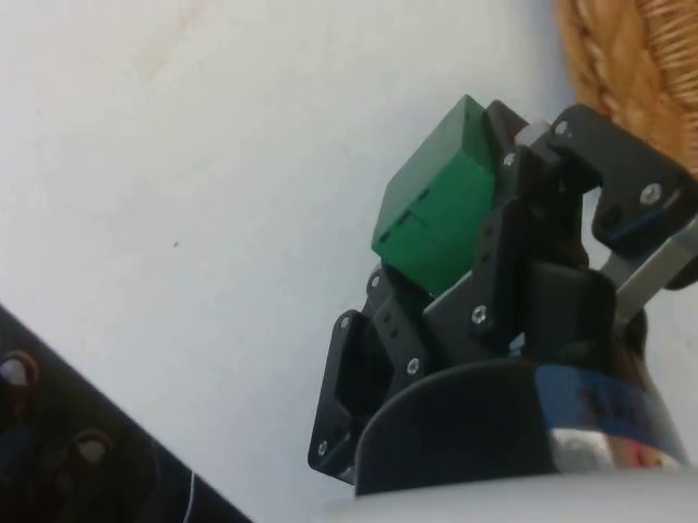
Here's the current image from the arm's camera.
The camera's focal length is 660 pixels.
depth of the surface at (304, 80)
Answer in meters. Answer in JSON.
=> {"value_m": 0.361}
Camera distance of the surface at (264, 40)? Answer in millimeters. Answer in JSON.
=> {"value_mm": 354}
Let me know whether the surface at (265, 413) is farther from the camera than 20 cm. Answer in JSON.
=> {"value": true}
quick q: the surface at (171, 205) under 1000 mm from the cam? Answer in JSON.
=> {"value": true}
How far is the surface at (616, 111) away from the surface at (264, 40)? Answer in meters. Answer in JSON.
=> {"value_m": 0.184}
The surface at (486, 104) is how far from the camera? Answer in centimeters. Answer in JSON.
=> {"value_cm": 34.4}
